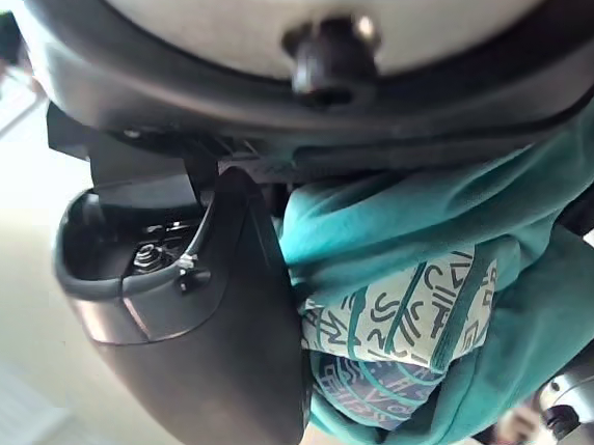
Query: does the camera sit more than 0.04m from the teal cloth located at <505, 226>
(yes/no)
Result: yes
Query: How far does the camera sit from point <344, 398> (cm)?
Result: I'd estimate 10.0cm.
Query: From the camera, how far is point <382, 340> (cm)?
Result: I'd estimate 8.1cm.
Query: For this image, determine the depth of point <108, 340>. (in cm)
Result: Point <108, 340> sits about 6.7cm away.
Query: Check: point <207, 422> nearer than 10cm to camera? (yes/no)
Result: yes
